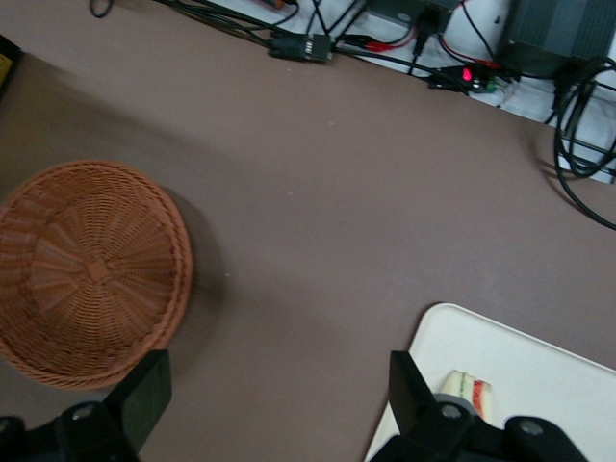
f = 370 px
Q1. Determine the lateral and vertical displacement of the end effector required to align it with the tray @ (540, 366) in the end effector's frame. In cm, please. Leave out the unit. Count right and up as positive.
A1. (30.4, -16.1)

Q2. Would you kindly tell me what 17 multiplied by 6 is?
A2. It is 102

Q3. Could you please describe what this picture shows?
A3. A robot's black gripper fingers are above a brownish-grey surface that holds a round wicker basket and a white tray with a small sandwich-like item, with cables and electronics along the top edge.

Q4. Am I supposed to move up or down in my camera frame to point at the sandwich @ (469, 390)?
A4. down

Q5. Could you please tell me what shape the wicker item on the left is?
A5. Round, like a shallow bowl

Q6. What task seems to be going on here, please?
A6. The robot seems to be getting ready to pick up the small sandwich-like item.

